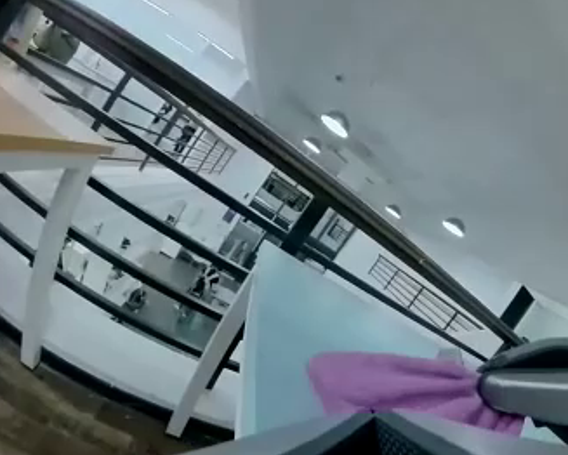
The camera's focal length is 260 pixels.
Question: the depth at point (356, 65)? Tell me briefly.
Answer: Measured from the camera, point (356, 65) is 3.78 m away.

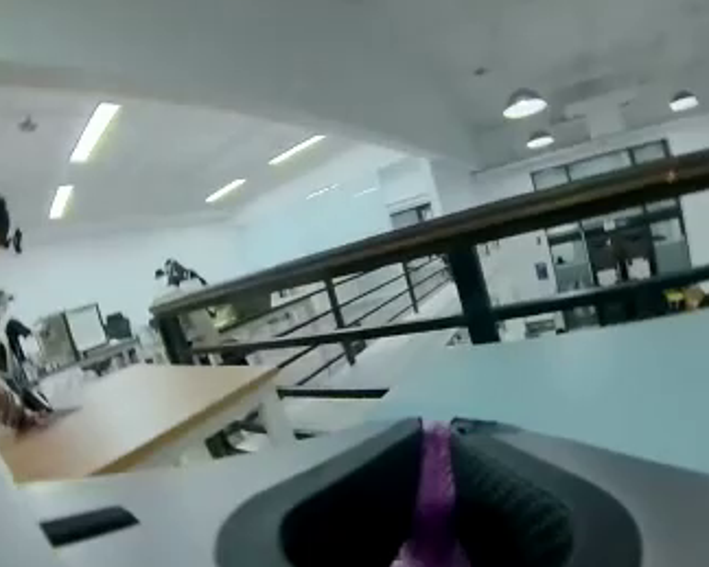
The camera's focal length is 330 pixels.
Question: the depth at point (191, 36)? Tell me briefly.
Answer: Measured from the camera, point (191, 36) is 1.70 m away.

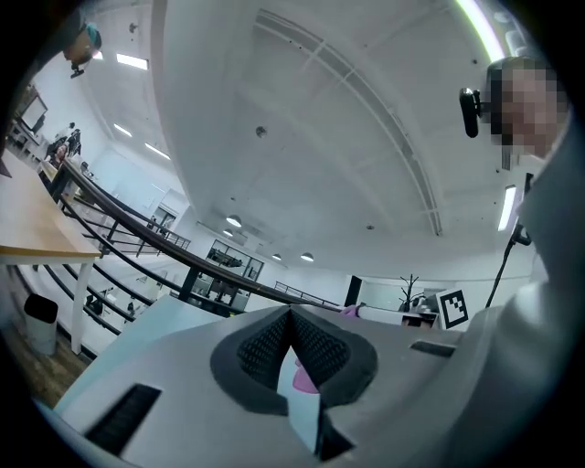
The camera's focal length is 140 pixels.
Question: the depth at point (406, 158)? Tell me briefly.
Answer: Measured from the camera, point (406, 158) is 1.77 m away.

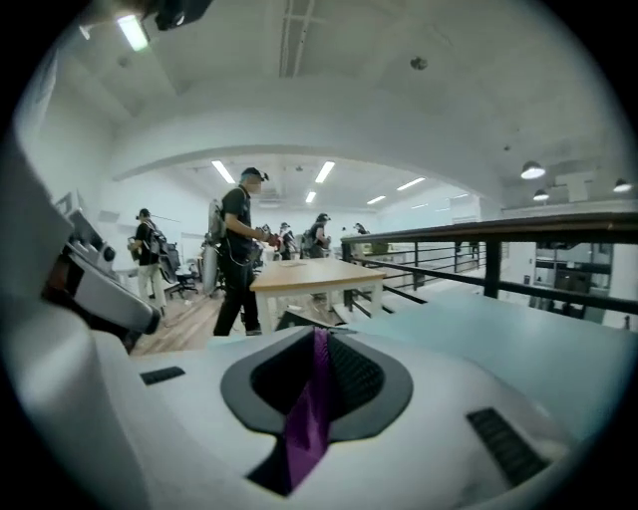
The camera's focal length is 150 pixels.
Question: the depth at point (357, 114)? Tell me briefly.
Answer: Measured from the camera, point (357, 114) is 1.70 m away.

